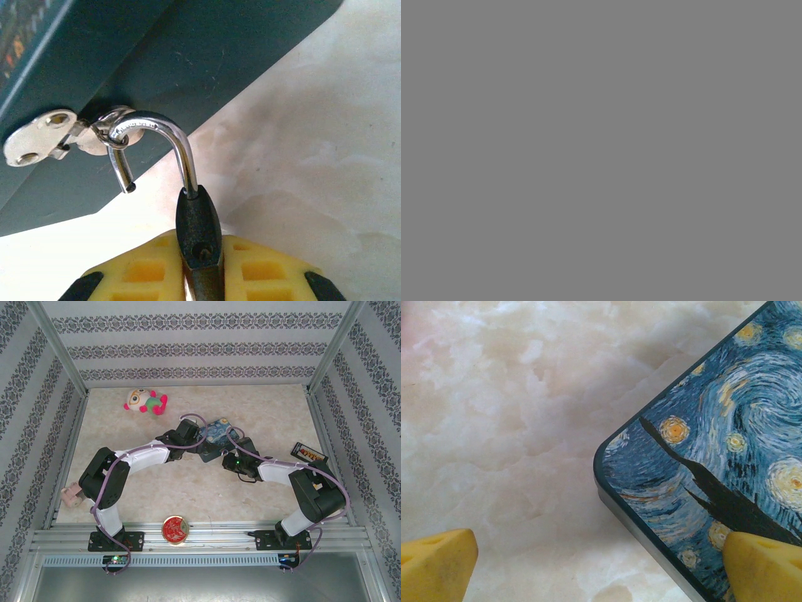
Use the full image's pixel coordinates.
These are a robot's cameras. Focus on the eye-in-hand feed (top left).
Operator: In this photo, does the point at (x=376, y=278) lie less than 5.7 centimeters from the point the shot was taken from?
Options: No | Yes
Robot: No
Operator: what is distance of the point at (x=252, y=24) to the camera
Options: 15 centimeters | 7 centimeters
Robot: 7 centimeters
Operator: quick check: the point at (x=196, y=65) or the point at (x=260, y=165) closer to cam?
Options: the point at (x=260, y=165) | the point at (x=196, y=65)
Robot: the point at (x=196, y=65)
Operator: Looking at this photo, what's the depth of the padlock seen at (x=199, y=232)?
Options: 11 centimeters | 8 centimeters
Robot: 8 centimeters
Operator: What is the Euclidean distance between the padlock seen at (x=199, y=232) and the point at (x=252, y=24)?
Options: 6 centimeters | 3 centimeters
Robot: 6 centimeters
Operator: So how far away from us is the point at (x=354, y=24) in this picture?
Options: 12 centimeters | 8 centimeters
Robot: 8 centimeters
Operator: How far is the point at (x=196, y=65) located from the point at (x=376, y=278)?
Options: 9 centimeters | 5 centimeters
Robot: 9 centimeters
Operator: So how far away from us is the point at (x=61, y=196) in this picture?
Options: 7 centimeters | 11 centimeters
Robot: 11 centimeters
